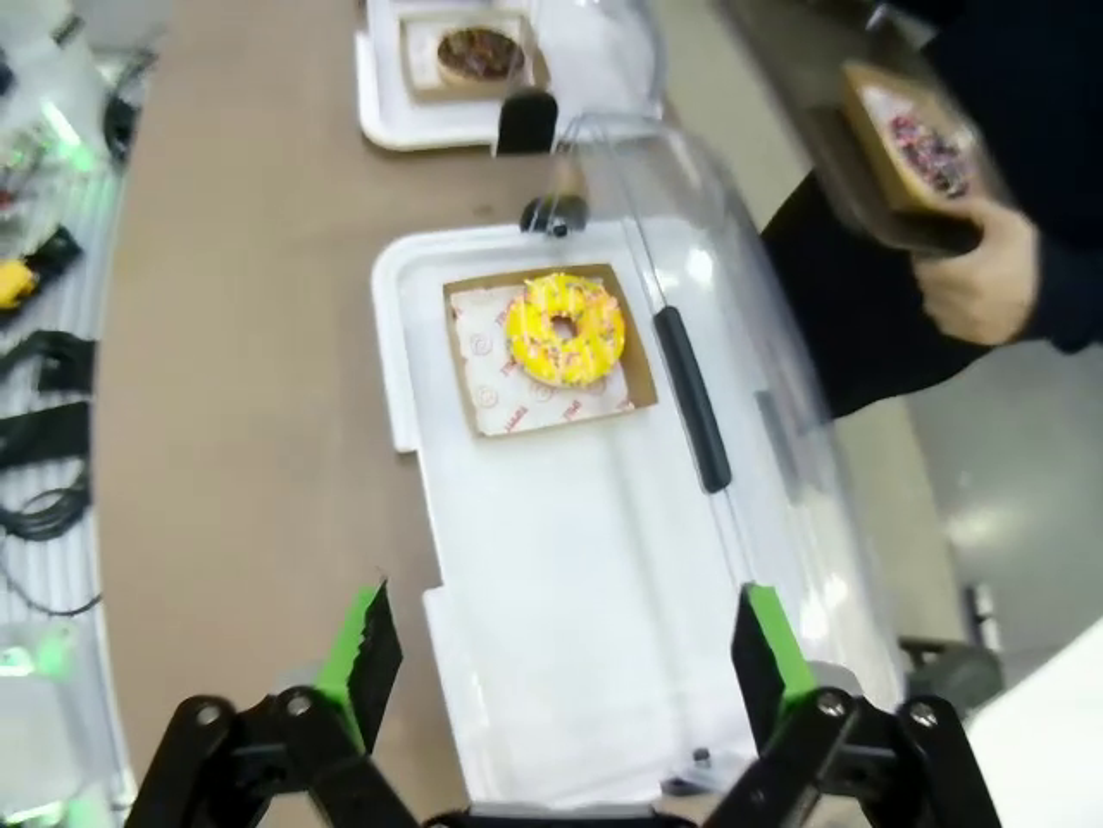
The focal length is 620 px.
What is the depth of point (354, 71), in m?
0.572
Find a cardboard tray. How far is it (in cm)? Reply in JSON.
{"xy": [633, 361], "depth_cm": 48.7}
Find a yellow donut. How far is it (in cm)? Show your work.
Pixel: (569, 363)
Edge pixels: (505, 329), (624, 329)
Size in the image = 624 − 505 = 119 px
Physical size ≈ 9.3 cm
Distance = focal length × physical size ÷ size in the image = 620 × 9.3 ÷ 119 = 48.5 cm
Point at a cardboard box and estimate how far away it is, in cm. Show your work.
Pixel: (641, 395)
Edge pixels: (456, 364), (636, 328)
Size in the image = √((636 − 456)² + (364 − 328)²) = 184 px
Physical size ≈ 14.8 cm
Distance = focal length × physical size ÷ size in the image = 620 × 14.8 ÷ 184 = 49.9 cm
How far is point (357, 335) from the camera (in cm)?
47.7
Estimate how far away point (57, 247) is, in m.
0.579
